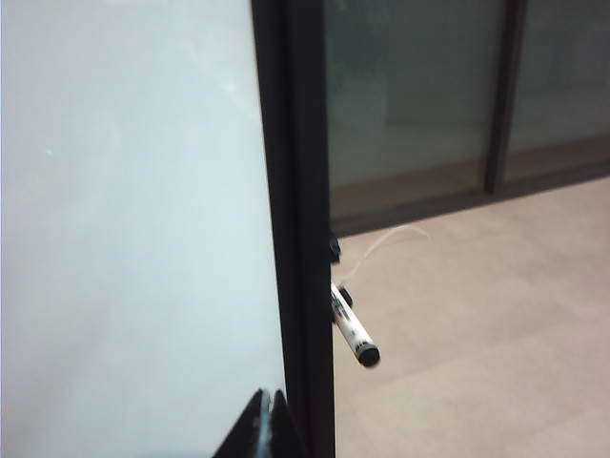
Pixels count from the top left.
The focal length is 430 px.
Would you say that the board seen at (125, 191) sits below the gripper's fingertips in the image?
No.
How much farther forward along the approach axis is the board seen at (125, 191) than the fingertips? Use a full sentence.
Along the gripper's pointing direction, the board seen at (125, 191) lies ahead of the fingertips by 0.157 meters.
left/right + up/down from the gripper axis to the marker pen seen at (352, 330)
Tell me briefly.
It's 0.035 meters to the right and 0.137 meters down.
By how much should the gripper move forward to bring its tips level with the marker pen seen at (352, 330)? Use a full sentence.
The forward offset of the marker pen seen at (352, 330) from the gripper's fingertips along the gripper's axis is 0.158 meters.
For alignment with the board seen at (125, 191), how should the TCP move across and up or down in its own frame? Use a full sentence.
Move the gripper 0.099 meters to the left and 0.030 meters down.
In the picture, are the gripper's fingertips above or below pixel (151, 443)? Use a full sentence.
In the picture, the gripper's fingertips are above pixel (151, 443).
